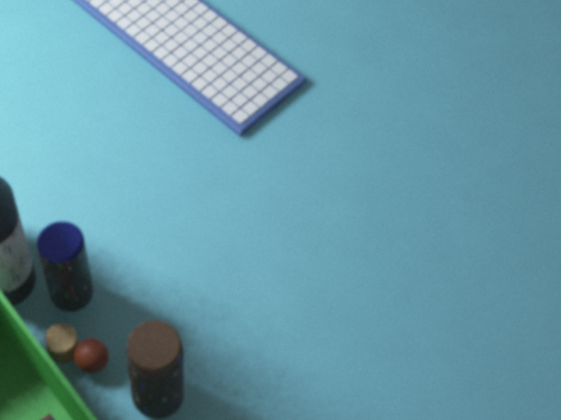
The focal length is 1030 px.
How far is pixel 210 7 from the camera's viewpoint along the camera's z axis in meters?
1.46

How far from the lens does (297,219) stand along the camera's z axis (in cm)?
131.0

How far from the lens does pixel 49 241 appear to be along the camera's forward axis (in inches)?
43.93

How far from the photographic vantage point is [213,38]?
1430mm

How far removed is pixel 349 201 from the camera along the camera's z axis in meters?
1.33

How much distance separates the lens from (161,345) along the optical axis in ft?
3.45
